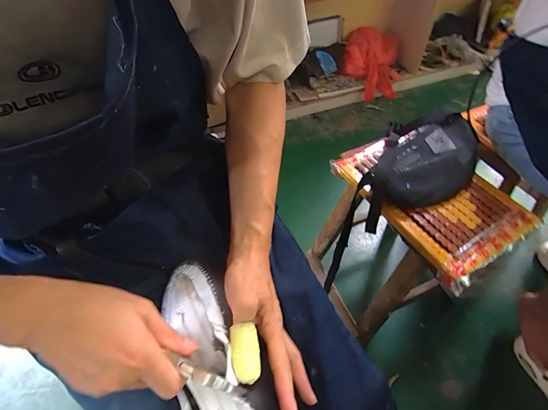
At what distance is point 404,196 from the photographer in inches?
24.12

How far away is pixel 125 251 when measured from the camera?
0.362 meters

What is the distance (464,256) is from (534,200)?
71.1 centimetres

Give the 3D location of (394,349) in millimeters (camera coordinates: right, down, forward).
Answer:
(362, 433, 923)

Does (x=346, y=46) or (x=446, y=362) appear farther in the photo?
(x=346, y=46)

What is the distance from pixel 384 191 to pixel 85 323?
0.541 m

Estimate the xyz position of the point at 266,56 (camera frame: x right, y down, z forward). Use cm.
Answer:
(-0.8, -17.4, 36.0)

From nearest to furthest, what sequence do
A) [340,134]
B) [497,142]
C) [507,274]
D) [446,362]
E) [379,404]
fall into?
[379,404] → [497,142] → [446,362] → [507,274] → [340,134]

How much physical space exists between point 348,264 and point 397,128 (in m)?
0.482

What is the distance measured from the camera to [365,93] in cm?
159.3

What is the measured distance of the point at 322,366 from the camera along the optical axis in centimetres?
37.5

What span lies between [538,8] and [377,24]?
1.089 m

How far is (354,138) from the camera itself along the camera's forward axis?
1432 millimetres

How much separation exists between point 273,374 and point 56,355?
0.195 metres

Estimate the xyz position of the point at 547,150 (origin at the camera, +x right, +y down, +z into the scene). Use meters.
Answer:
(0.554, -0.110, 0.624)

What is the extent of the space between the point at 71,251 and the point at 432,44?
6.556ft

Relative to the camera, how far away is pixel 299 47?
0.387 metres

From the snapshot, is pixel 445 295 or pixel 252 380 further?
pixel 445 295

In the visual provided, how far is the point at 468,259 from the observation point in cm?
55.4

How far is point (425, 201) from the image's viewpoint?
0.629m

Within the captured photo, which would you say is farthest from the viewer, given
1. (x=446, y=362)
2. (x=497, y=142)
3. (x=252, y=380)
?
(x=446, y=362)

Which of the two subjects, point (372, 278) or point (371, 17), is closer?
point (372, 278)

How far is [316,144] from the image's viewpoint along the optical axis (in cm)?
146.4
